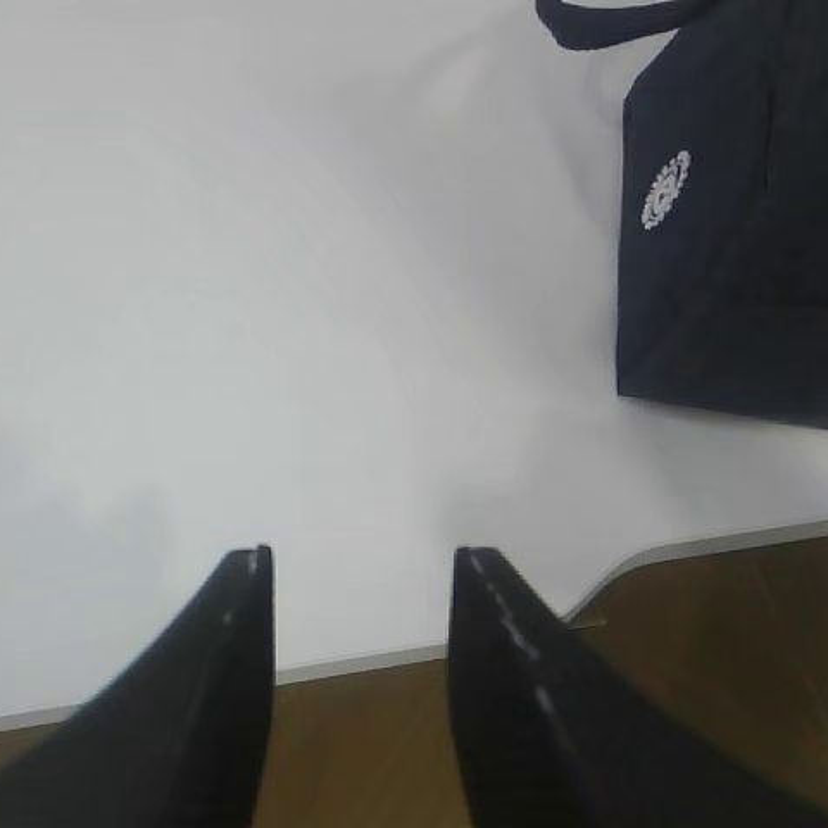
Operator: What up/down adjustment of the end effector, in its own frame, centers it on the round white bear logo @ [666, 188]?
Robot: Up 0.024 meters.
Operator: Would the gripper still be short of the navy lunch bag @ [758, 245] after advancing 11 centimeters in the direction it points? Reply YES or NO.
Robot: YES.
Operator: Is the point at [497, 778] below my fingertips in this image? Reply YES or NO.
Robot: YES.
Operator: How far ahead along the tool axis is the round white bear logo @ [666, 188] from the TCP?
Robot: 0.268 meters.
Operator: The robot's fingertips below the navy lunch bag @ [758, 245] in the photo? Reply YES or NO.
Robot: YES.
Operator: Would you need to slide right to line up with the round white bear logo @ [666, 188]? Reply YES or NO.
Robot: YES.
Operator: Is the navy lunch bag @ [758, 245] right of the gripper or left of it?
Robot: Right.
